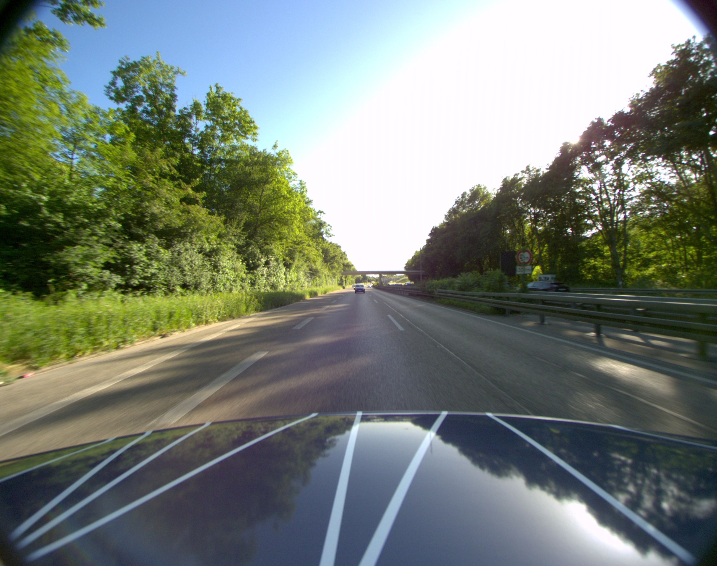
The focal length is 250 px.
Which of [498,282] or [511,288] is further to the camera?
[511,288]

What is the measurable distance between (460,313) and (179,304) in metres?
13.2

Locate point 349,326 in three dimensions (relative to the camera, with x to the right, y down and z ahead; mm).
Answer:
(-413, 1596, 9971)

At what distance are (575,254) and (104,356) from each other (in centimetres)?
4343

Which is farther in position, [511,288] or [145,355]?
[511,288]

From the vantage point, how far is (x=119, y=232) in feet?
35.2

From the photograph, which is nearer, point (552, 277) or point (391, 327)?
point (391, 327)

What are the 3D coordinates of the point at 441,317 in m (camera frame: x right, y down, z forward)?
(3.84, 1.50, 11.79)

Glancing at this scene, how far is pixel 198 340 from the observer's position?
314 inches

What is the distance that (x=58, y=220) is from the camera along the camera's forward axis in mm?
8961

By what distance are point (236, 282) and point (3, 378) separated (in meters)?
14.4

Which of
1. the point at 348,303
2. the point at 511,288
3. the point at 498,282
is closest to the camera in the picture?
the point at 498,282

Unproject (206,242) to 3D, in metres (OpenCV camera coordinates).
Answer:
(-9.42, -2.63, 15.43)

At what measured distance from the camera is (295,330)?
921 centimetres

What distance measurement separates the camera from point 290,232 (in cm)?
2823

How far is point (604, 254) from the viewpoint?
1296 inches

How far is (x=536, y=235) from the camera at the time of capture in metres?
38.7

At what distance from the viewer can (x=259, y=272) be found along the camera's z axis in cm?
2248

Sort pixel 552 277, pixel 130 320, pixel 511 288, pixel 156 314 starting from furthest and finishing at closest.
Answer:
pixel 552 277, pixel 511 288, pixel 156 314, pixel 130 320

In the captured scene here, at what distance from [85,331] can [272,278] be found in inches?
731

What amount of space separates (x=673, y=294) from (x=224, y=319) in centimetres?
2795

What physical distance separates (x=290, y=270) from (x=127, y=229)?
1938 centimetres

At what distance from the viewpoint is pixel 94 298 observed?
9.19m
